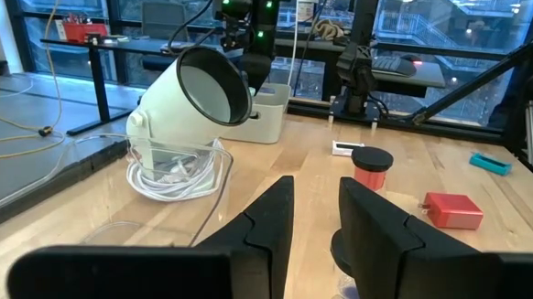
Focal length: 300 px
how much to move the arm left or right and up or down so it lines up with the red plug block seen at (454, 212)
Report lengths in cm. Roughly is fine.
20 centimetres to the right / 16 centimetres down
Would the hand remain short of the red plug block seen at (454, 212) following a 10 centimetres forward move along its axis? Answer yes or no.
yes
